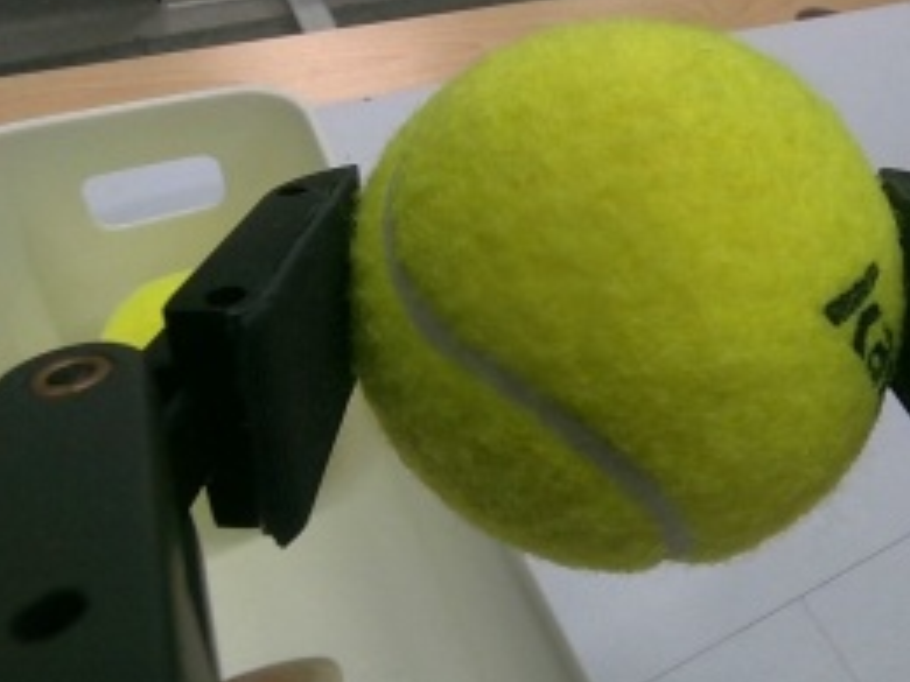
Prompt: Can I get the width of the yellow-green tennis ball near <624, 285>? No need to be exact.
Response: about 5 centimeters

